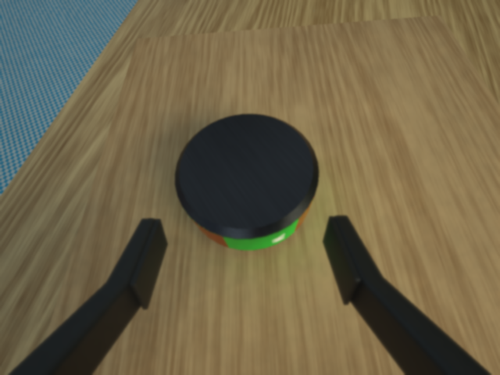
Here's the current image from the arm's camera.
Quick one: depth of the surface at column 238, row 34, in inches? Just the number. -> 10.0
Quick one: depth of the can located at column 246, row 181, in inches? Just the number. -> 5.4
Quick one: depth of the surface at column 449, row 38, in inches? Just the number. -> 9.1
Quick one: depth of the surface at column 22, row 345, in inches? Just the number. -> 5.4
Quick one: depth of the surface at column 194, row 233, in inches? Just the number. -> 6.3
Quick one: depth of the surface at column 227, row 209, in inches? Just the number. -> 5.1
